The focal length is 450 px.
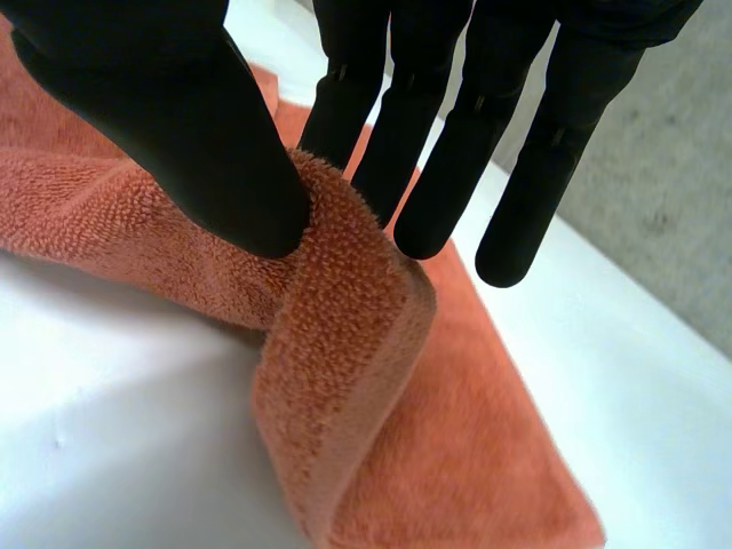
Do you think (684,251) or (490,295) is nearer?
(490,295)

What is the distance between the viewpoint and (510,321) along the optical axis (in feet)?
1.10

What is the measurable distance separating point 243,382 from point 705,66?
0.60 meters

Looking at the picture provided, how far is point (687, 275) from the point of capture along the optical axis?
0.53m

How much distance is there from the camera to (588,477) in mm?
262

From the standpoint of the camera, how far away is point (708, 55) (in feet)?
1.62

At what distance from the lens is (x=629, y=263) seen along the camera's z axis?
22.54 inches

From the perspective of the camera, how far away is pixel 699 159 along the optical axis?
1.679 feet

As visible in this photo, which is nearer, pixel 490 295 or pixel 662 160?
pixel 490 295

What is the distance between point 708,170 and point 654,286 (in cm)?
14.5

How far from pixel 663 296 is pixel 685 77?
25.7 centimetres

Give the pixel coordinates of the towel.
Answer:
[342, 286]

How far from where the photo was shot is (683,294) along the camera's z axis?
53.9 centimetres

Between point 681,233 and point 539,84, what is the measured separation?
0.27m

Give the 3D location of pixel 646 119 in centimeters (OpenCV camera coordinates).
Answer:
(34.4, -18.3, 53.9)

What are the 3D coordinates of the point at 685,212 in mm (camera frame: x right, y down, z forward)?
(382, -69, 527)

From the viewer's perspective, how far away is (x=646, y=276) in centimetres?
56.2

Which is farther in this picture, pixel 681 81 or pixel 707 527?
pixel 681 81
